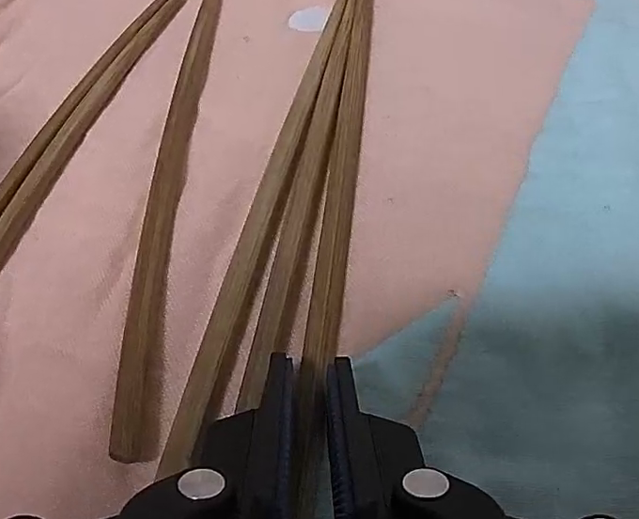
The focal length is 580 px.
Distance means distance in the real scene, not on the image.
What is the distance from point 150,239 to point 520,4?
7.76 inches

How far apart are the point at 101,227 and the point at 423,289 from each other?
0.303ft

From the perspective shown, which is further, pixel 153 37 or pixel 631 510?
pixel 153 37

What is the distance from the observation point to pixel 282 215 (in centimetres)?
16.4

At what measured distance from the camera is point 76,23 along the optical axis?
23.0 centimetres

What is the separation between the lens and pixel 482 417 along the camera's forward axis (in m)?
0.127

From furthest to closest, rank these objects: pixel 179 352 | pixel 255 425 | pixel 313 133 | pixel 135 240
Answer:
pixel 313 133 > pixel 135 240 > pixel 179 352 > pixel 255 425

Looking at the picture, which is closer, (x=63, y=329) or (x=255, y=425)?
(x=255, y=425)

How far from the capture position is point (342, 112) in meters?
0.186

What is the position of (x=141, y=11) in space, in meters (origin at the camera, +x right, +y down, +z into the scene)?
(-0.079, -0.110, 0.233)

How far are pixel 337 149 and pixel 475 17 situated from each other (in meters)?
0.107

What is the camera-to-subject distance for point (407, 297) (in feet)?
0.483

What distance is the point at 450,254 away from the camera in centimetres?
15.5

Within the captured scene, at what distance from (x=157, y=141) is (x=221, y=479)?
13.1cm

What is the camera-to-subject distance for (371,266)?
0.502 feet

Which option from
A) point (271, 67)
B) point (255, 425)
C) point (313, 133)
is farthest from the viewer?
point (271, 67)

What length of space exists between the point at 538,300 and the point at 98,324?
11.5 centimetres

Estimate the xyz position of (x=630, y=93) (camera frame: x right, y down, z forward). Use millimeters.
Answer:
(124, -64, 200)

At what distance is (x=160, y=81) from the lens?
0.201m

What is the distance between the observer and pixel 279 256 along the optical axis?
153 millimetres

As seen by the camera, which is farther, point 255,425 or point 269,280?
point 269,280

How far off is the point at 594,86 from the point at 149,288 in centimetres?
17.7

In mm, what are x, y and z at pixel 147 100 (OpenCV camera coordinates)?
(-61, -56, 195)
